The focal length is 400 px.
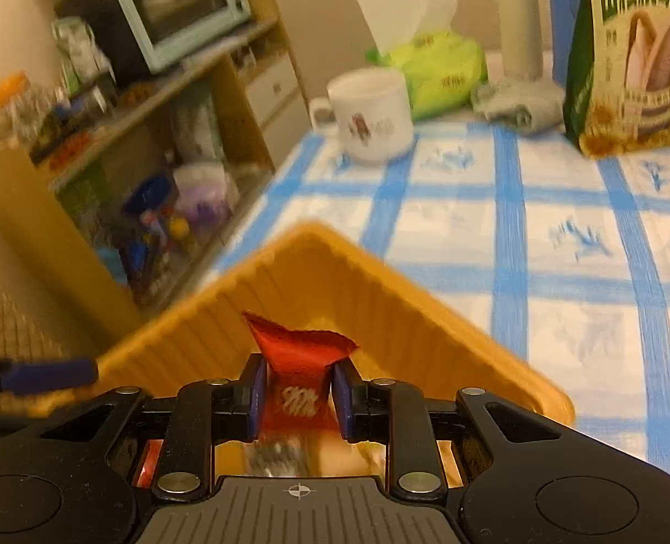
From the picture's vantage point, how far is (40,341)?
2.245 feet

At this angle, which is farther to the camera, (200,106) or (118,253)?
(200,106)

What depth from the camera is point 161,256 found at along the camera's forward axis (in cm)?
81.8

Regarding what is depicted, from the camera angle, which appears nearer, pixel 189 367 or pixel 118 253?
pixel 189 367

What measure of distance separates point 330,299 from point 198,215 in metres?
0.755

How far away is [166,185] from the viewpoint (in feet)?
3.248

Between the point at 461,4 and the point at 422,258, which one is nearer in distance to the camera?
the point at 422,258

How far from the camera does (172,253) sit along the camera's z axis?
849mm

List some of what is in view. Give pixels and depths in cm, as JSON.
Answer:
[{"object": "red wrapped candy", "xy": [300, 353], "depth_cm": 13.3}, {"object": "tray", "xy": [410, 304], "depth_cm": 21.5}]

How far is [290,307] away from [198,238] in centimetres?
70.4

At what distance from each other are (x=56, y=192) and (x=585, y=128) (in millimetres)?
749

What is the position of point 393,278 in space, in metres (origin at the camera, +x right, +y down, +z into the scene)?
(0.033, 0.004, 0.228)

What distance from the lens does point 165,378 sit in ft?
0.823

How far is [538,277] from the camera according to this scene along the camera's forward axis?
282 mm

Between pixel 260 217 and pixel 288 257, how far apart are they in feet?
0.510

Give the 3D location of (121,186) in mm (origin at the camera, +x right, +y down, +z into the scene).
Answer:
(-612, -249, 1053)

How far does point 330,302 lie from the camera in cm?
28.6

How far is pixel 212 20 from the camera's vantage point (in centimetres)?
91.4
